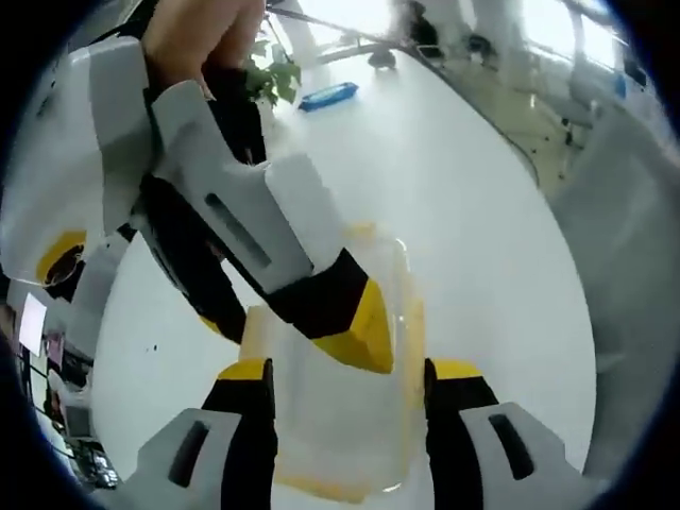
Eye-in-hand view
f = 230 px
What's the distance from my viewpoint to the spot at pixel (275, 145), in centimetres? 47.1 centimetres
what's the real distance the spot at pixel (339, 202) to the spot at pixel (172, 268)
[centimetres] 23.0 centimetres
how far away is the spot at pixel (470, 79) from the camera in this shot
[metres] 1.788 metres
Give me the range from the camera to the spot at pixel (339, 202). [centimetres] 29.0 centimetres
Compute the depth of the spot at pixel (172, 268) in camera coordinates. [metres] 0.087 metres
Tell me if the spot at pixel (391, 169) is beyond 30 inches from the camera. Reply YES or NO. NO
